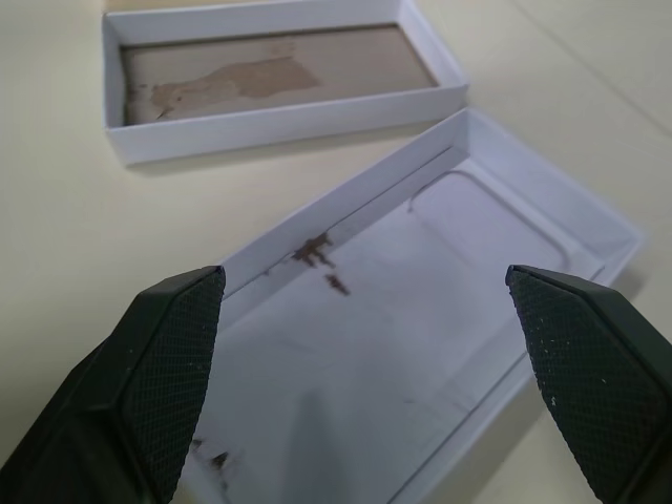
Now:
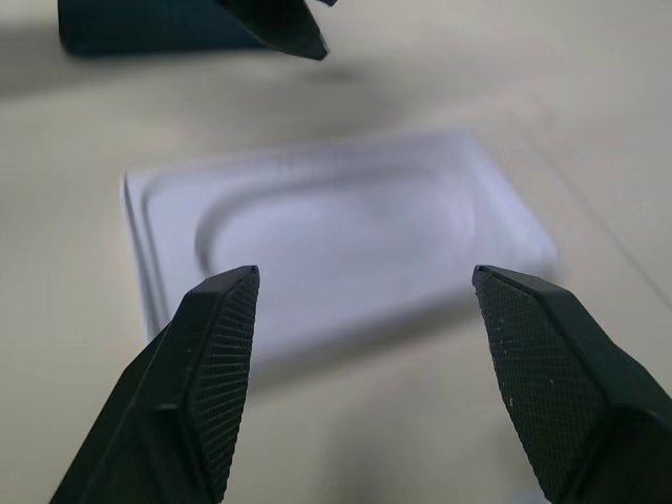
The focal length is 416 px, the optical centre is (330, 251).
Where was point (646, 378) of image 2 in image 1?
on the gripper
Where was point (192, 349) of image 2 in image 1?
on the gripper
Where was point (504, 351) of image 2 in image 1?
on the gripper
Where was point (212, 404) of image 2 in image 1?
on the gripper
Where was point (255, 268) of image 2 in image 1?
on the gripper
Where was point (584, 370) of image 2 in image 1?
on the gripper
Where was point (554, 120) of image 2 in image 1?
out of view
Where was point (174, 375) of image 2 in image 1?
on the gripper
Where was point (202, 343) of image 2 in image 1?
on the gripper
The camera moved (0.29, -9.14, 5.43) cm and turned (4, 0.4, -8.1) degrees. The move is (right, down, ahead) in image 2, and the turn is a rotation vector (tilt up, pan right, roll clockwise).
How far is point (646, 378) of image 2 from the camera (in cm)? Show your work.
Match in image 1: it moves with the camera, so can't triangulate
Estimated depth: about 5.9 cm
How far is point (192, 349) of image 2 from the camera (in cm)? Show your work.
Match in image 1: it moves with the camera, so can't triangulate
Estimated depth: about 6.4 cm
